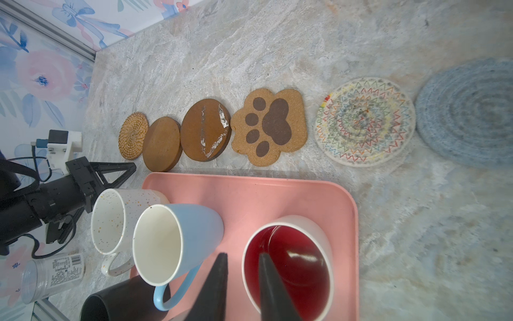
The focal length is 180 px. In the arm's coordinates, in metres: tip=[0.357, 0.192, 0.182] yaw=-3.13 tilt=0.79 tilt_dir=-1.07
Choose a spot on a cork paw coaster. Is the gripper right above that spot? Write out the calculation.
Cork paw coaster: pixel (269, 122)
Spot straight below the gripper: (299, 227)
Offset right in the image ≈ -0.037 m
Offset up in the image ≈ 0.146 m
Image right, in the arm's axes = (cos(yaw), sin(yaw)) = (cos(-3.13), sin(-3.13)) = (-1.000, -0.012)
Image up, in the arm's axes = (-sin(yaw), cos(yaw)) = (0.012, -1.000)
Move = offset right · image right + offset up · image up = -0.037 · (-1.000, -0.012) + 0.146 · (0.012, -1.000) = (0.039, -0.146) m
Goal = tip + move = (0.357, 0.192) + (0.039, -0.146) = (0.396, 0.046) m
Length of the move = √(0.039² + (-0.146)²) = 0.151 m
Lined up (within 0.02 m)? 0.151 ≥ 0.02, so no
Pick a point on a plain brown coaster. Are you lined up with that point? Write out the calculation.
Plain brown coaster: pixel (161, 146)
Spot straight below the gripper: (299, 227)
Offset right in the image ≈ -0.271 m
Offset up in the image ≈ 0.136 m
Image right, in the arm's axes = (cos(yaw), sin(yaw)) = (cos(-3.13), sin(-3.13)) = (-1.000, -0.012)
Image up, in the arm's axes = (-sin(yaw), cos(yaw)) = (0.012, -1.000)
Move = offset right · image right + offset up · image up = -0.271 · (-1.000, -0.012) + 0.136 · (0.012, -1.000) = (0.273, -0.133) m
Goal = tip + move = (0.357, 0.192) + (0.273, -0.133) = (0.630, 0.059) m
Length of the move = √(0.273² + (-0.133)²) = 0.304 m
Lined up (within 0.02 m)? 0.304 ≥ 0.02, so no
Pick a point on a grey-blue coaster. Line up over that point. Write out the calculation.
Grey-blue coaster: pixel (447, 119)
Spot straight below the gripper: (299, 227)
Offset right in the image ≈ 0.160 m
Offset up in the image ≈ 0.112 m
Image right, in the arm's axes = (cos(yaw), sin(yaw)) = (cos(-3.13), sin(-3.13)) = (-1.000, -0.012)
Image up, in the arm's axes = (-sin(yaw), cos(yaw)) = (0.012, -1.000)
Move = offset right · image right + offset up · image up = 0.160 · (-1.000, -0.012) + 0.112 · (0.012, -1.000) = (-0.159, -0.114) m
Goal = tip + move = (0.357, 0.192) + (-0.159, -0.114) = (0.198, 0.078) m
Length of the move = √((-0.159)² + (-0.114)²) = 0.196 m
Lined up already (within 0.02 m)? 0.196 ≥ 0.02, so no
